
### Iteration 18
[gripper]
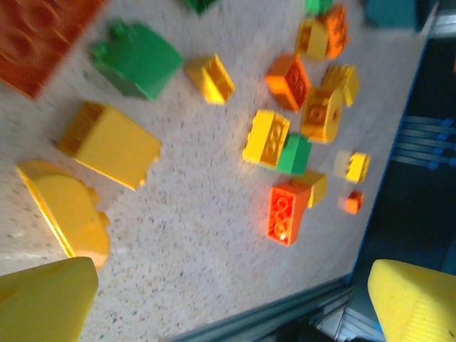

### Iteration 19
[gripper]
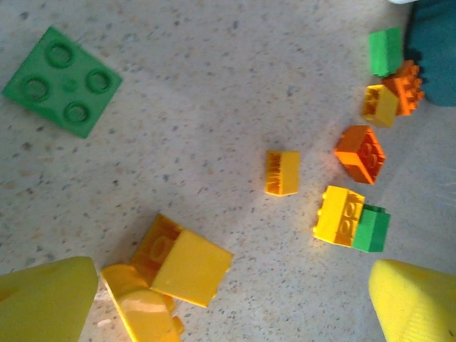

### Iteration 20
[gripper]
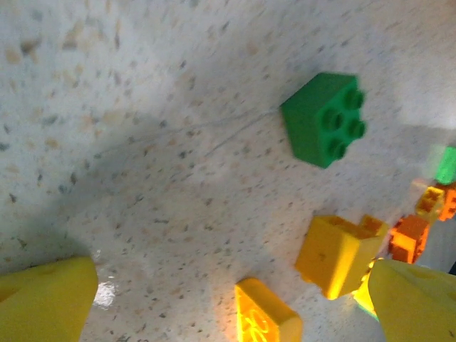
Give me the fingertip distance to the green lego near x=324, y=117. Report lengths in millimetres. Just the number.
72

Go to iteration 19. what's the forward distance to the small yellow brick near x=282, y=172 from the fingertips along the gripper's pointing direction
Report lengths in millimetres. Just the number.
105

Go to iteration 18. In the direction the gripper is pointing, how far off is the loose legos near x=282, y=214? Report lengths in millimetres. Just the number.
198

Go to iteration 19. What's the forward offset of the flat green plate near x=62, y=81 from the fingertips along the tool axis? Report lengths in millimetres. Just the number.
42

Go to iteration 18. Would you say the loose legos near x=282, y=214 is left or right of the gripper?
right

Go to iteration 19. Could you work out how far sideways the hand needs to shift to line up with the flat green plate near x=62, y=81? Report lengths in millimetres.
left: 66

